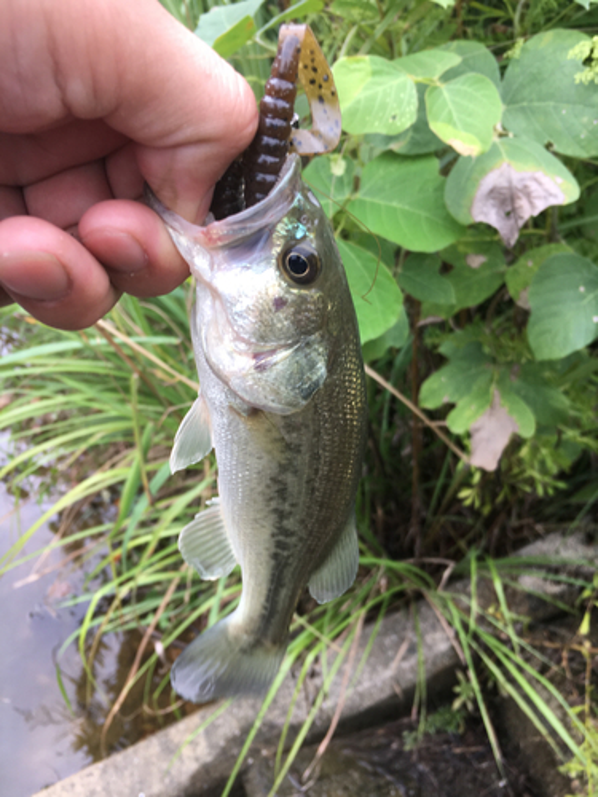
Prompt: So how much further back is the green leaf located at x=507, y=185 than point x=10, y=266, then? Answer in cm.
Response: 6.2 cm

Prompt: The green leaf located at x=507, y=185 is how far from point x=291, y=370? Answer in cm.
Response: 16.0 cm

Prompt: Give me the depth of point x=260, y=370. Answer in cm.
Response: 30.6 cm

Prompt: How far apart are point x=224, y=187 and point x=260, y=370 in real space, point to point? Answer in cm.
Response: 9.2 cm

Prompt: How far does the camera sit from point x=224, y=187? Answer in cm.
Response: 30.7 cm

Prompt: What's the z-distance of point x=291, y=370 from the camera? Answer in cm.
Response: 30.5 cm

